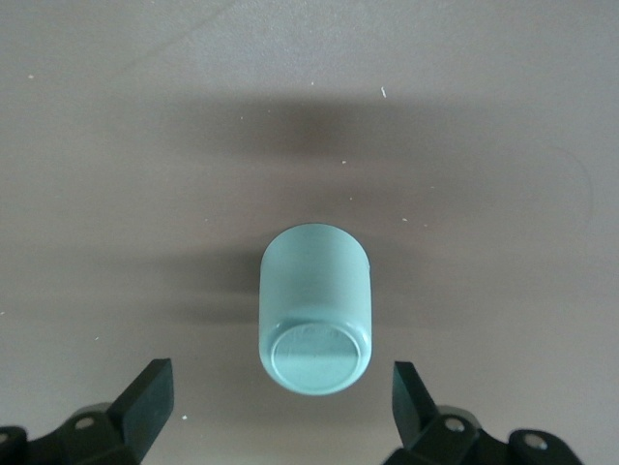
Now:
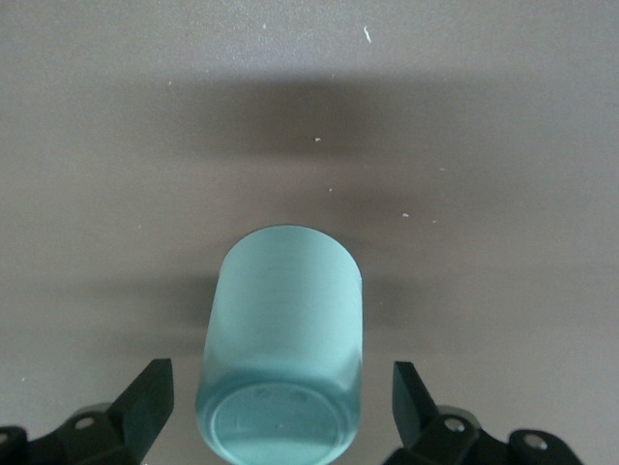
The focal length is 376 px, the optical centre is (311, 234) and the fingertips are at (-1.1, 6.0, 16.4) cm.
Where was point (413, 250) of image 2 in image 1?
[409, 246]
